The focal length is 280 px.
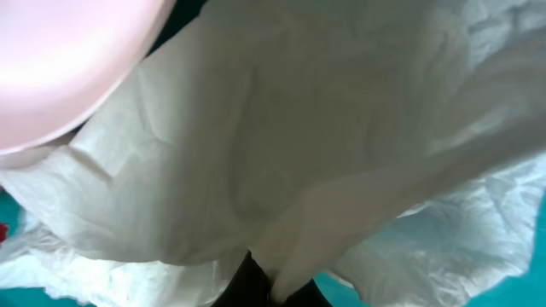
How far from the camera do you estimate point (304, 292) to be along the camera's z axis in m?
0.059
